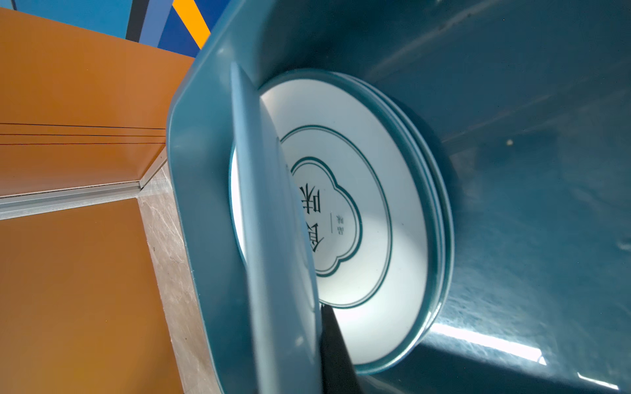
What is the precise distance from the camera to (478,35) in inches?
3.69

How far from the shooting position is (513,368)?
0.104m

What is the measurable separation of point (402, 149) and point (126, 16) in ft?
0.818

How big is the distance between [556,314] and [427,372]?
0.248 ft

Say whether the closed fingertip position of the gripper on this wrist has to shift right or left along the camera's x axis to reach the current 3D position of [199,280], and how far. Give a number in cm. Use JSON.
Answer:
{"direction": "left", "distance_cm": 9.4}

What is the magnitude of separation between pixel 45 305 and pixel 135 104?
0.579 meters

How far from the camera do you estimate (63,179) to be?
506mm

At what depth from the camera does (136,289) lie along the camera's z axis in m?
0.638

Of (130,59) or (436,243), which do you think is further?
(130,59)

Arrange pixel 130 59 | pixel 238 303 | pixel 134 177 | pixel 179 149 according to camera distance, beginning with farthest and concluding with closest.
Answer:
pixel 134 177 > pixel 130 59 > pixel 238 303 > pixel 179 149

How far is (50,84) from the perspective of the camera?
23.8 centimetres

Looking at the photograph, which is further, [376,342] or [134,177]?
[134,177]

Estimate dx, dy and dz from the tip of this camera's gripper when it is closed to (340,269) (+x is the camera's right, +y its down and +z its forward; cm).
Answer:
(2.1, -0.6, 4.1)

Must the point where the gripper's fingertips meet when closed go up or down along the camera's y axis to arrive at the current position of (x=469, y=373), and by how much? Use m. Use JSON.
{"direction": "down", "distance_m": 0.040}

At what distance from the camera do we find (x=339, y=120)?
11.3 cm

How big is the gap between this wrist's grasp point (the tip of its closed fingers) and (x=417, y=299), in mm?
49

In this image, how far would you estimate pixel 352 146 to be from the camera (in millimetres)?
113

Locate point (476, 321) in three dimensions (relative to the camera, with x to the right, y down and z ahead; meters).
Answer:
(0.085, 0.062, 0.112)

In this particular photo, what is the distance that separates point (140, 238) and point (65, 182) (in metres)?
0.221

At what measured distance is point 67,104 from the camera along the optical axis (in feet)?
0.902

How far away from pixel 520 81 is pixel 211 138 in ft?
0.656

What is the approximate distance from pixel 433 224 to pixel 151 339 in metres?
0.840

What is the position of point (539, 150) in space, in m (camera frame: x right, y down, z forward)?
(0.092, -0.015, 0.088)

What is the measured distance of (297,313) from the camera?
6.8cm

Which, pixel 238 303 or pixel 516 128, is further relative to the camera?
pixel 238 303

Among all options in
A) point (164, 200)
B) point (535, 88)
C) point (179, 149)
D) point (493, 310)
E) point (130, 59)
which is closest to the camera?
point (535, 88)

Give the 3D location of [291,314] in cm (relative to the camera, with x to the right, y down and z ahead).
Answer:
(-0.5, 3.4, 6.6)
